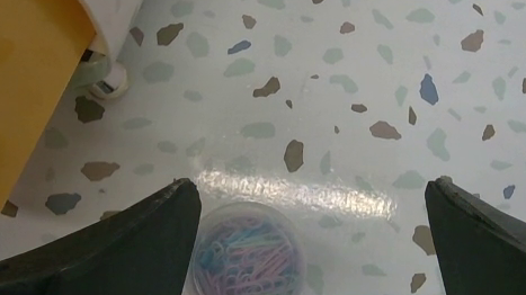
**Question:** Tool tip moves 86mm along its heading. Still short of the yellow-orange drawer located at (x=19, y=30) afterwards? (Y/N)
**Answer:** N

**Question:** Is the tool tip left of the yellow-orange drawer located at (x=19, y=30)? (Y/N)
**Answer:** N

